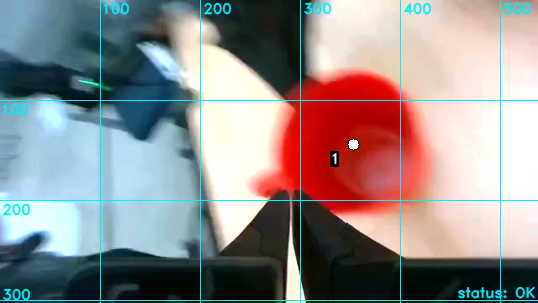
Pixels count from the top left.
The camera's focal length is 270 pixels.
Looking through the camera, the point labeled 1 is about 22.9 cm away.
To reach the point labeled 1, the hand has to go right.
